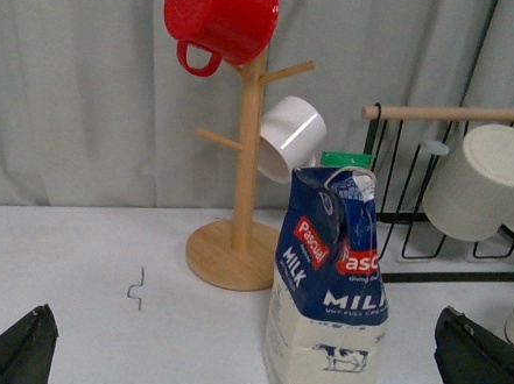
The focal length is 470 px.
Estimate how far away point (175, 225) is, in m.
0.599
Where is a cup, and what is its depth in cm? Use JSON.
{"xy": [219, 7], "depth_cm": 34.0}
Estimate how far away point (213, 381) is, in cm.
39.7
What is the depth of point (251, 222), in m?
0.513
